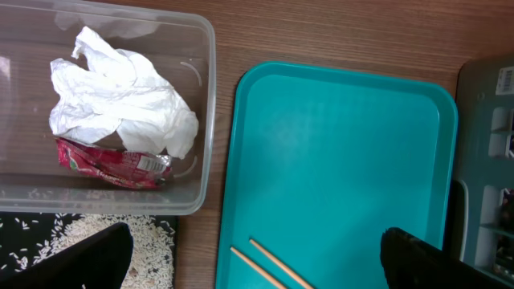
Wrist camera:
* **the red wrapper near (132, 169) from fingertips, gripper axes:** left by 148 millimetres, down by 90 millimetres, forward by 193 millimetres
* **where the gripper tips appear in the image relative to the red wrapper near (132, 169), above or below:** below
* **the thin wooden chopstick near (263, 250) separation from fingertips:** 271 millimetres
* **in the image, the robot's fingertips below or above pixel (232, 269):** above
